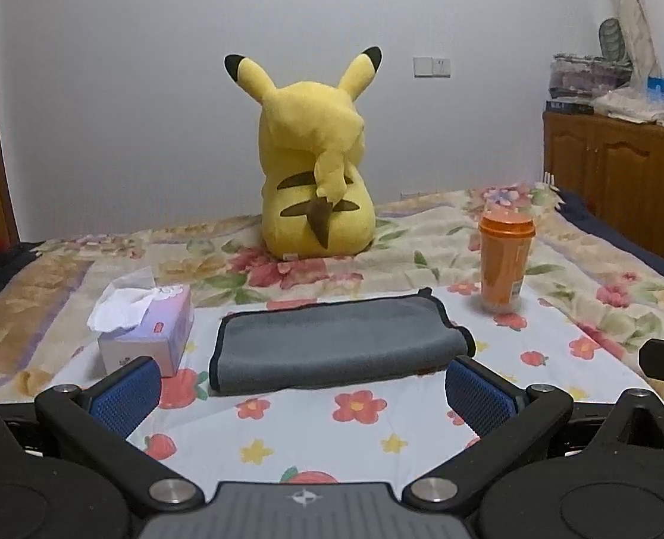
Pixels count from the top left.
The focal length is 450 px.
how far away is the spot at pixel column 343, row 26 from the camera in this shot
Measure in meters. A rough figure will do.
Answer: approx. 1.6 m
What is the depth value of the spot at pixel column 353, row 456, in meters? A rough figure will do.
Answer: approx. 0.4 m
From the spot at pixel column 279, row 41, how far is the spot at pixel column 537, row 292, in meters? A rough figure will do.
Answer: approx. 1.5 m
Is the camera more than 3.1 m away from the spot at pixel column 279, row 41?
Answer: no
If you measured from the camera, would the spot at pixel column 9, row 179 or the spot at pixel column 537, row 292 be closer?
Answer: the spot at pixel column 537, row 292
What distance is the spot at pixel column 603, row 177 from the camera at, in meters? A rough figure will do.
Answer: approx. 1.6 m
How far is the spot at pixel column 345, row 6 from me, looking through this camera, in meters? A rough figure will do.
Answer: approx. 1.6 m
